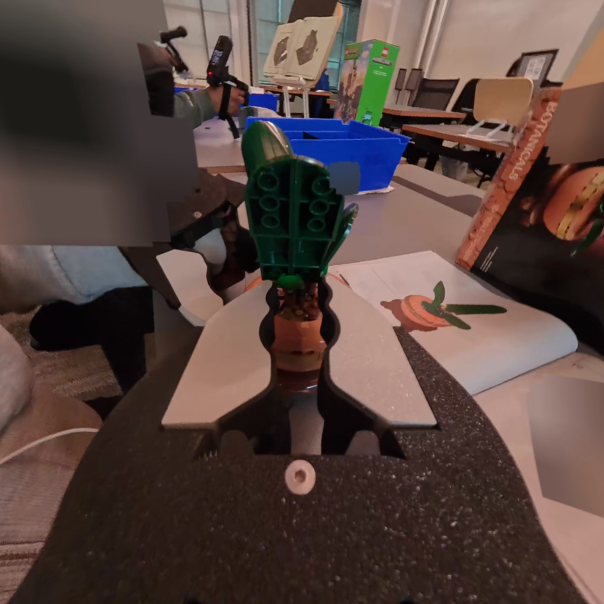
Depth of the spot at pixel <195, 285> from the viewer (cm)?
16.7 cm
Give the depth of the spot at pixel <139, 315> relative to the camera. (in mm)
312 mm
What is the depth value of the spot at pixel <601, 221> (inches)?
8.8 in
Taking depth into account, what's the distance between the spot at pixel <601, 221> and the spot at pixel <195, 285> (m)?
0.343 m
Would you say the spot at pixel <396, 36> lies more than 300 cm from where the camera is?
yep
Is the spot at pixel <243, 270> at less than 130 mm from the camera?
nope
